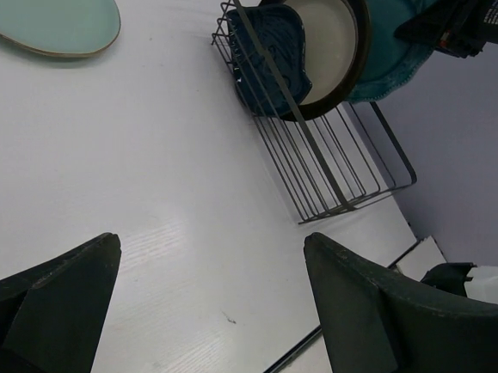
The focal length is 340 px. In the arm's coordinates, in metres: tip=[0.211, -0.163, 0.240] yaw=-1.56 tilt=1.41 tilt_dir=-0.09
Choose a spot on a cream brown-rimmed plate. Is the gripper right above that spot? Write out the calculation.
Cream brown-rimmed plate: at (55, 21)
Where the gripper would land: (91, 311)
Offset right in the image ~ -0.110 m
Offset up in the image ~ 0.350 m
Image right, in the arm's axes = (cos(yaw), sin(yaw)) = (cos(-1.56), sin(-1.56)) = (0.011, -1.000)
Image up, in the arm's axes = (-sin(yaw), cos(yaw)) = (1.000, 0.011)
Move = offset right * image right + offset up * image up = -0.110 * (0.011, -1.000) + 0.350 * (1.000, 0.011) = (0.349, 0.114) m
Target = tip + move = (0.211, -0.163) + (0.349, 0.114) = (0.560, -0.049) m
Length of the move = sqrt(0.349**2 + 0.114**2) = 0.367 m
Lined up (within 0.02 m)? 0.367 >= 0.02, so no
